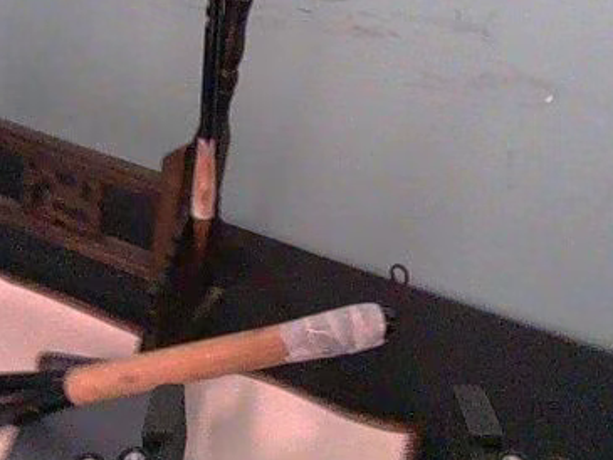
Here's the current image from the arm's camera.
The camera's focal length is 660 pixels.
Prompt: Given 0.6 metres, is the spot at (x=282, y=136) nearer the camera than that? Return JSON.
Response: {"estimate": true}

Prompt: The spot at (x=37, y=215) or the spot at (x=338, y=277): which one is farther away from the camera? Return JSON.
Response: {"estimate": "spot at (x=338, y=277)"}

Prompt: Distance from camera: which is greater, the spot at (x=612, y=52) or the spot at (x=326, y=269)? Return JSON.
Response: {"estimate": "spot at (x=326, y=269)"}

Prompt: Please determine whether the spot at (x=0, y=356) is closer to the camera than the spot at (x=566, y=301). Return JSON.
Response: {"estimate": true}

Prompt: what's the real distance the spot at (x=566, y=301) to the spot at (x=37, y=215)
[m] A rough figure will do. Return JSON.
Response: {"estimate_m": 0.35}

